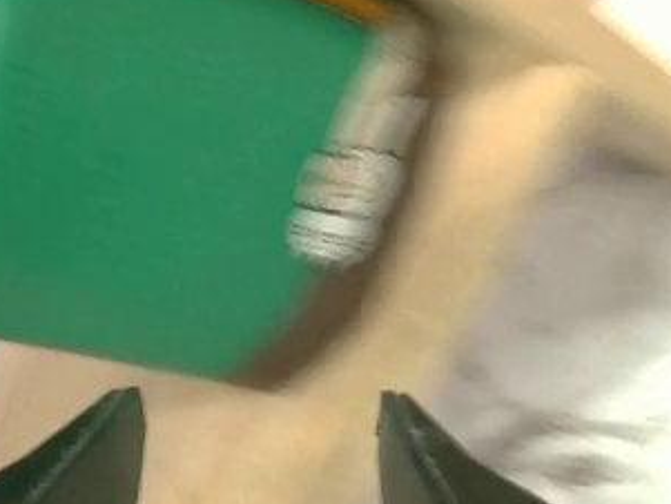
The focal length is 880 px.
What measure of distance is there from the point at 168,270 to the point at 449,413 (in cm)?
30.4

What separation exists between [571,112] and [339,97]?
5.5 cm

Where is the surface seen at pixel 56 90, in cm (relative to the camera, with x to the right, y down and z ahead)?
(-4.8, -2.8, 15.0)

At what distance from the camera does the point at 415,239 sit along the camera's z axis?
21.3cm

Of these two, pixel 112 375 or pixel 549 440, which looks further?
pixel 549 440

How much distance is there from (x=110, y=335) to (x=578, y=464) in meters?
0.278

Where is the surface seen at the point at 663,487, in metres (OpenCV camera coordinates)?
(0.140, 0.100, 0.373)

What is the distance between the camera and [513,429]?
1.408 ft

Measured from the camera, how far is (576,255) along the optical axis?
426mm

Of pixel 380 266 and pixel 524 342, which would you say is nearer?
pixel 380 266

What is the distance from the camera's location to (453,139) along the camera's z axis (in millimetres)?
211

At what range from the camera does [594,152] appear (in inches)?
16.99

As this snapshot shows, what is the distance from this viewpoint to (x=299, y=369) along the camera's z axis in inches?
8.92

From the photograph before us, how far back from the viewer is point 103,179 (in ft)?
0.530

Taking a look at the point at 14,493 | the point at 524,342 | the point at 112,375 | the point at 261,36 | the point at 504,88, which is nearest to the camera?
the point at 14,493

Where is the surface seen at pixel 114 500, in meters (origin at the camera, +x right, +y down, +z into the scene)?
(-0.032, 0.036, 0.122)

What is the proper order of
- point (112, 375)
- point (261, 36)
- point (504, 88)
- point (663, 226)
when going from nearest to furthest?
point (261, 36) < point (504, 88) < point (112, 375) < point (663, 226)

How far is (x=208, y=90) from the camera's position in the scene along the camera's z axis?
16.8cm

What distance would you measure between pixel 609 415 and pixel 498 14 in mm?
266

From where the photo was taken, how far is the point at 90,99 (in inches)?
6.06

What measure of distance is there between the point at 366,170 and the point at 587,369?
250 millimetres

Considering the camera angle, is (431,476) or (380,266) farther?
(380,266)
